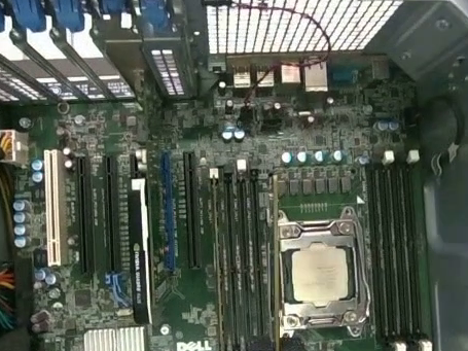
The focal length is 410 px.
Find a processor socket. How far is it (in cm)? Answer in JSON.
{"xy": [325, 293], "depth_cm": 31.5}
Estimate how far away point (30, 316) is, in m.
0.297
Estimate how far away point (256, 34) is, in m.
0.259
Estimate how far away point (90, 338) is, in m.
0.300
